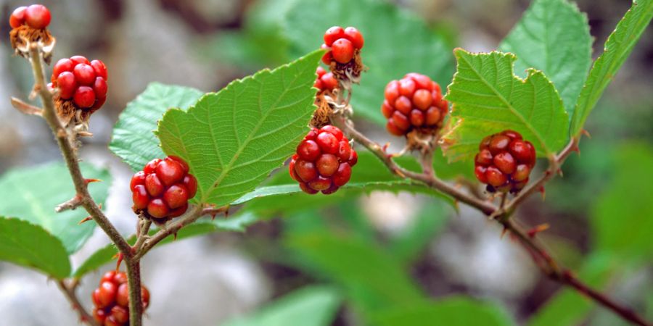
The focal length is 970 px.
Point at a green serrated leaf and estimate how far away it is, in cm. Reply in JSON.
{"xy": [183, 234], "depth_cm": 18.9}
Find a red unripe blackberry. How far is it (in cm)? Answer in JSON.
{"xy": [323, 161], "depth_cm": 16.4}
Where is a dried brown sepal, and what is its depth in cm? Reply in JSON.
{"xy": [30, 38], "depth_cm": 15.7}
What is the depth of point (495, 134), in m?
0.183
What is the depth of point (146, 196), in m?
0.162
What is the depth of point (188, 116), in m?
0.161
